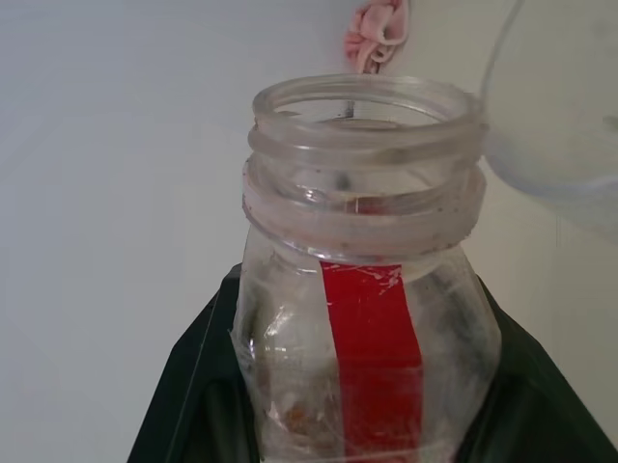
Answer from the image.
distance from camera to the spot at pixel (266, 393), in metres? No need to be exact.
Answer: 0.06 m
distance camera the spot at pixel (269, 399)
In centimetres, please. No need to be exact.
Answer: 6 cm
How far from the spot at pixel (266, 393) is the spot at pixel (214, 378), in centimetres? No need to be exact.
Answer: 1 cm
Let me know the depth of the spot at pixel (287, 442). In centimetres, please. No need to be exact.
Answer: 6 cm
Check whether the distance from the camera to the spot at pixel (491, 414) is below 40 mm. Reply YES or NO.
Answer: NO
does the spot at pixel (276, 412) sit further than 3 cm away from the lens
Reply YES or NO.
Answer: YES
